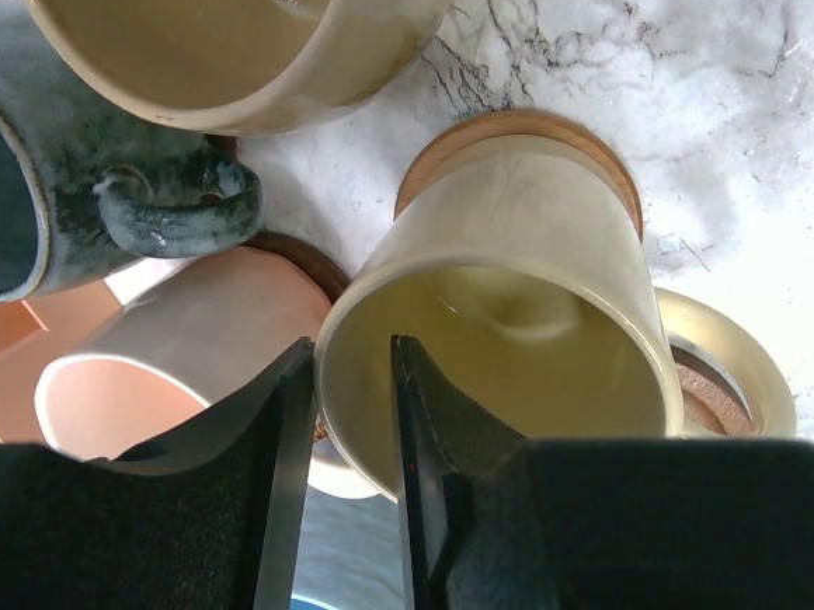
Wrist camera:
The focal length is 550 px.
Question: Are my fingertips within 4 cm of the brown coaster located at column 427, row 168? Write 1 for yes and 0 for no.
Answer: 0

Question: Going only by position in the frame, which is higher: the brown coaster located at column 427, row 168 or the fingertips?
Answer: the brown coaster located at column 427, row 168

